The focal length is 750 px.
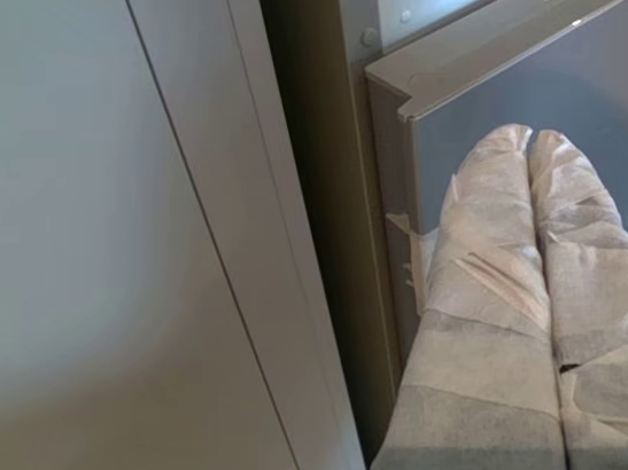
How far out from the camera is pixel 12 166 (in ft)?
1.271

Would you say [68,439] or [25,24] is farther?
[68,439]

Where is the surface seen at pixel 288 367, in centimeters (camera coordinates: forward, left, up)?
(63.1, 1.9, -10.7)

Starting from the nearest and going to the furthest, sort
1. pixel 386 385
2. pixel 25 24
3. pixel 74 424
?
1. pixel 25 24
2. pixel 74 424
3. pixel 386 385

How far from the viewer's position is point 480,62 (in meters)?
0.438

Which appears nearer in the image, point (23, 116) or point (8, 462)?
point (23, 116)

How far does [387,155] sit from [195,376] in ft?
0.723

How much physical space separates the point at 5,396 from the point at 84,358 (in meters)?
0.044

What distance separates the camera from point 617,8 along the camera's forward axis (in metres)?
0.474

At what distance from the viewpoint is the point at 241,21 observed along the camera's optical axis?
0.417m

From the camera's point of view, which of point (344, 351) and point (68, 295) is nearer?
point (68, 295)

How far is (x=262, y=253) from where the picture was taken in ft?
1.748

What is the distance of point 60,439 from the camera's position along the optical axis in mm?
516

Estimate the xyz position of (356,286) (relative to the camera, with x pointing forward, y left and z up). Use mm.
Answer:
(604, -34, -40)

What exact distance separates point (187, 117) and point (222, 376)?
0.228m

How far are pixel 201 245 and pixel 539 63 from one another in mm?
241

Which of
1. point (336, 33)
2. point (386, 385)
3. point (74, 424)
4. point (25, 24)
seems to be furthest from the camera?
point (386, 385)

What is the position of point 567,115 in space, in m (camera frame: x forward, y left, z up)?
(0.505, -0.177, 0.085)

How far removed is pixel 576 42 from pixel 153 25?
0.262 m

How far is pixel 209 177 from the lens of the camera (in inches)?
18.26

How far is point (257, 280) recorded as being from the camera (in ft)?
1.789

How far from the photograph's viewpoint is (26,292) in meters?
0.436

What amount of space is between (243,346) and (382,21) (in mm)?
264
